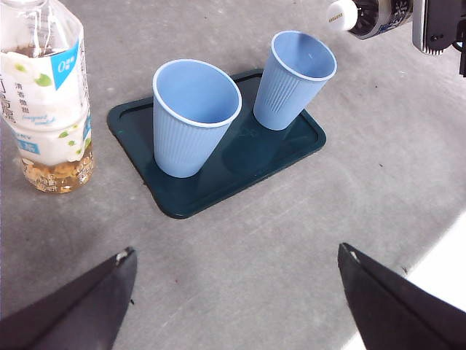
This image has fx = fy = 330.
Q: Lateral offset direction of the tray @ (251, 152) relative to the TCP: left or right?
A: right
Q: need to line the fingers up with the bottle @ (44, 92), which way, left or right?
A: left
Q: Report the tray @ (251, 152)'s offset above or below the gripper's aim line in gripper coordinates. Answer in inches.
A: down by 2 in
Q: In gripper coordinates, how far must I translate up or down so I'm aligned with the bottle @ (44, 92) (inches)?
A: up by 2 in
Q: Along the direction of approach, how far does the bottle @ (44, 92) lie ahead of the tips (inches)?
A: about 5 in
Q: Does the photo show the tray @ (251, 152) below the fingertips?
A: no
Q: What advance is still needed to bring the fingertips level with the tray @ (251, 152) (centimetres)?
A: about 31 cm
